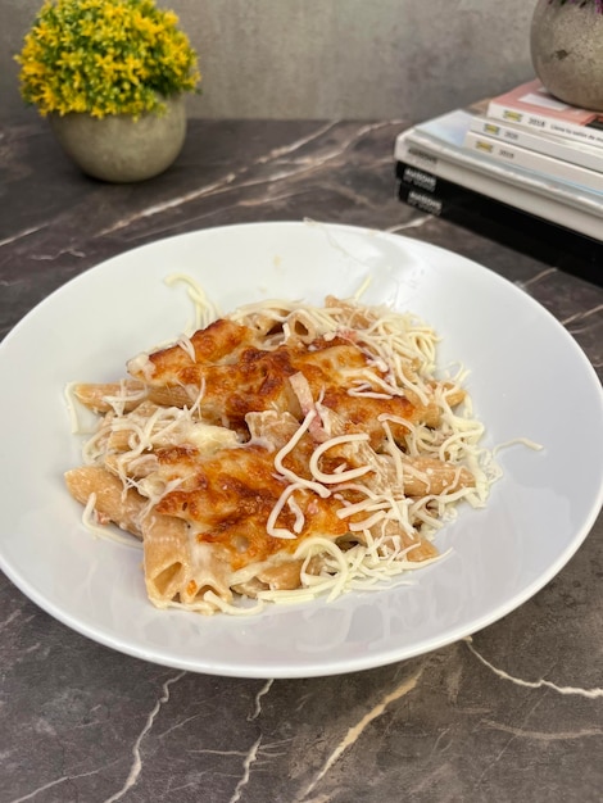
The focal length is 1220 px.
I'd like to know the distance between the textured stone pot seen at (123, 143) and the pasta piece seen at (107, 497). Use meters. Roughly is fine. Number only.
0.33
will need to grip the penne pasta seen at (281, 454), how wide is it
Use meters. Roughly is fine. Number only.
0.17
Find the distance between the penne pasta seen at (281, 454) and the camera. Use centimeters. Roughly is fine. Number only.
49
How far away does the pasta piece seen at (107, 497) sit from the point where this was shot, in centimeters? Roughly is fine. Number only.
49
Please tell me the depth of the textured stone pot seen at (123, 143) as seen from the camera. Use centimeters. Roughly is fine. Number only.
76
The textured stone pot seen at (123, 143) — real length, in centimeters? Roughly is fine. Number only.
8
